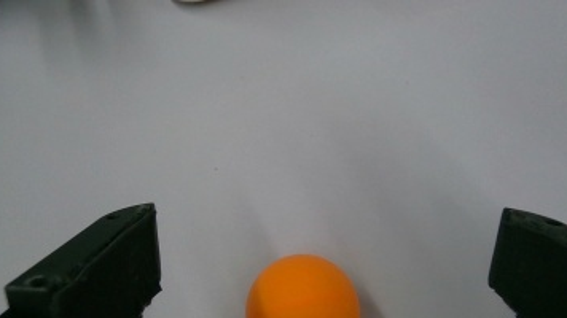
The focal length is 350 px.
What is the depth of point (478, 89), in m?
0.201
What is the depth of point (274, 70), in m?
0.227
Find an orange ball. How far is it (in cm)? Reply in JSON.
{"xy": [303, 314], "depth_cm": 10.8}
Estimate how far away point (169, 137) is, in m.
0.201
